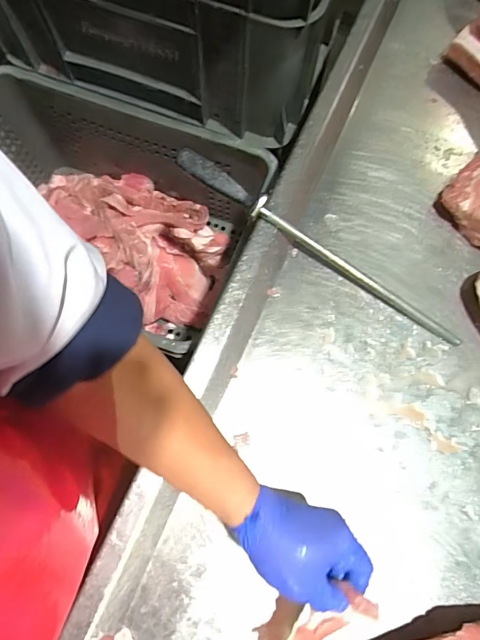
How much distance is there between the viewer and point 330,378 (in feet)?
1.626

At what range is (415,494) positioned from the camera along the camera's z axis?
1.527 feet

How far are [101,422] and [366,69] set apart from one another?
2.003ft

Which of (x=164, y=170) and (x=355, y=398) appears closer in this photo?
(x=355, y=398)

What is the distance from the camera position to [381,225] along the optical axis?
1.843 feet

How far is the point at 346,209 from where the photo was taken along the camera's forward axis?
22.05 inches

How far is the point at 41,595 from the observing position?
10.37 inches

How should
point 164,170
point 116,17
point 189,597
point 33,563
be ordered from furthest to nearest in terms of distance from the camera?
point 164,170, point 116,17, point 189,597, point 33,563

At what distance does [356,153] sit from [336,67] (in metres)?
0.140

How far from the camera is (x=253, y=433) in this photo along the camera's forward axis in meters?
0.473

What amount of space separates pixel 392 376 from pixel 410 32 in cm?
56.1

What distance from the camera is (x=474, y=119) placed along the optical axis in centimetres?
62.1

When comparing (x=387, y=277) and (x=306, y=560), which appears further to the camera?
(x=387, y=277)

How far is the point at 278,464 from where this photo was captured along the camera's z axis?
0.463 m

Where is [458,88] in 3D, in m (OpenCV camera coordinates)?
(0.338, -0.358, 0.638)

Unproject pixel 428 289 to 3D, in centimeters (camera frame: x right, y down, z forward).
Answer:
(24.4, -3.9, 53.7)

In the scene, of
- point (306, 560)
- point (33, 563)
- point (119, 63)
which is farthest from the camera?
point (119, 63)

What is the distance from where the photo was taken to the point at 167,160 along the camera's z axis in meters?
0.753

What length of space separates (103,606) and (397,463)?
340 millimetres

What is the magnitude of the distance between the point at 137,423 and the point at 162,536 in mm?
186

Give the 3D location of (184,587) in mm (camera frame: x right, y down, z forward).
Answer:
(-57, 273, 423)

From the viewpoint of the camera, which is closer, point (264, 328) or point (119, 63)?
point (264, 328)

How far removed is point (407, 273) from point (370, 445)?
22.6 centimetres
